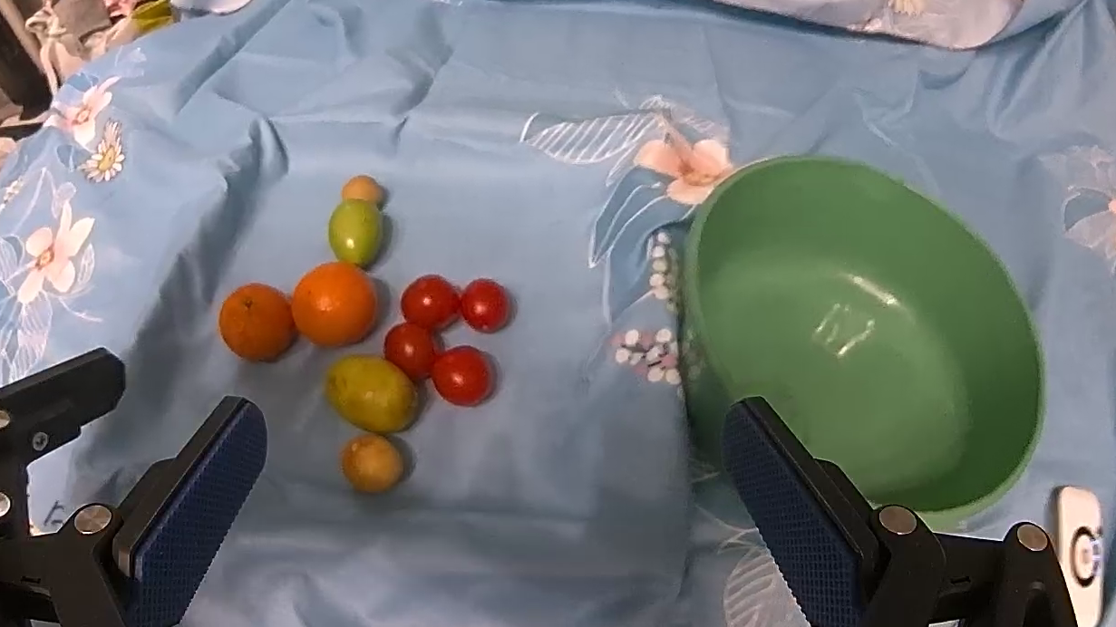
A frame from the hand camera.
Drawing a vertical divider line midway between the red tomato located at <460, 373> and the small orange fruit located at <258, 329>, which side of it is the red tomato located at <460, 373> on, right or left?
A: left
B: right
B
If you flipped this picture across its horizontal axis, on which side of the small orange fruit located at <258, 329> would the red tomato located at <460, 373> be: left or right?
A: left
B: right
B
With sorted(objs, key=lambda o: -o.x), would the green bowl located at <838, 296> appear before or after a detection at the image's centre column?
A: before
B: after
A
